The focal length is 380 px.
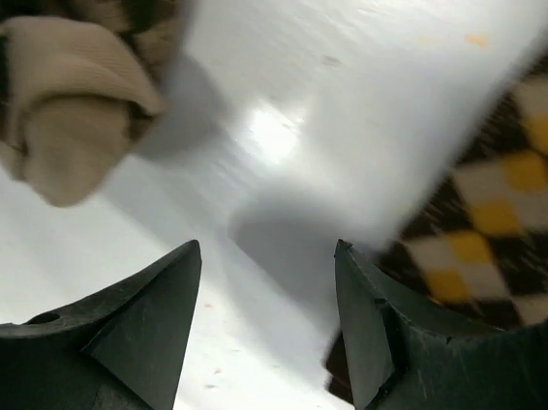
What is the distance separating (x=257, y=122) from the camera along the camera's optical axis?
142 millimetres

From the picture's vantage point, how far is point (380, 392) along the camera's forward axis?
80 mm

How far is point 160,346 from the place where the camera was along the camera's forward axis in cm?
10.2

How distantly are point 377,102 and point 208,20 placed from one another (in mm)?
66

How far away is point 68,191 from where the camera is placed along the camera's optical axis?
11.1cm

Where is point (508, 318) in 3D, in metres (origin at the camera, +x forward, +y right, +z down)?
(0.127, 0.080, 0.039)

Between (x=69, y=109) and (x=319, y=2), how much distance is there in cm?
8.1

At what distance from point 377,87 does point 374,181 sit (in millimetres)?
32

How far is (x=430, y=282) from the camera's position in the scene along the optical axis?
13.3cm

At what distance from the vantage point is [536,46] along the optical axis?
0.340 ft

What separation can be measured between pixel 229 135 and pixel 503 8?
0.10 metres

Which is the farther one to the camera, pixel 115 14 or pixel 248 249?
pixel 248 249

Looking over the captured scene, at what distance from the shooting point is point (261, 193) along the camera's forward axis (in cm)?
15.2

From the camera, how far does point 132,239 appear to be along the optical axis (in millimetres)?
188

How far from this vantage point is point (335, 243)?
149 mm

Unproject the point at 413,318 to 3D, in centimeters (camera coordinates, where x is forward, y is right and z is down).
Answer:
(7.6, 2.8, 2.3)

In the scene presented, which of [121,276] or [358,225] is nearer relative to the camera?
[358,225]

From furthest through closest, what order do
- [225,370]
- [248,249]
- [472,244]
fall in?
[225,370] → [248,249] → [472,244]

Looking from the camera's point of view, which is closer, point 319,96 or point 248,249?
point 319,96

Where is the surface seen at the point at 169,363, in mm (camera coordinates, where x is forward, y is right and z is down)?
(111, -30, 46)

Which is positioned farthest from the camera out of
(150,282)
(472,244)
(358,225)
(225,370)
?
(225,370)

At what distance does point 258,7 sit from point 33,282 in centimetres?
21.0

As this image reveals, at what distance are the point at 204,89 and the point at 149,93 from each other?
0.04 meters
